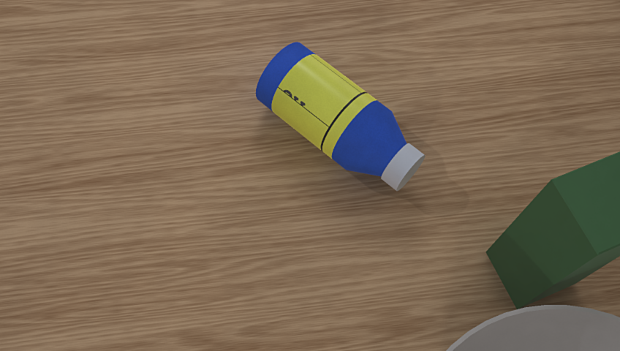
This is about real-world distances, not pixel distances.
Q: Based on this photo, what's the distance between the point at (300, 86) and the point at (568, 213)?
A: 7 inches
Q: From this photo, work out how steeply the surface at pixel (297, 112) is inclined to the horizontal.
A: 60°
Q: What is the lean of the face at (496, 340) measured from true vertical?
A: 24°
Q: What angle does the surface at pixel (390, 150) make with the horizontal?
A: 29°
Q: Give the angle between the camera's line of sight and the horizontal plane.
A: 67°
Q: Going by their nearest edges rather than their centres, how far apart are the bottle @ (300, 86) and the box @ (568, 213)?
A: 3 inches
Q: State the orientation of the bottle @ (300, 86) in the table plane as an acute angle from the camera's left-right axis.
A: 41°
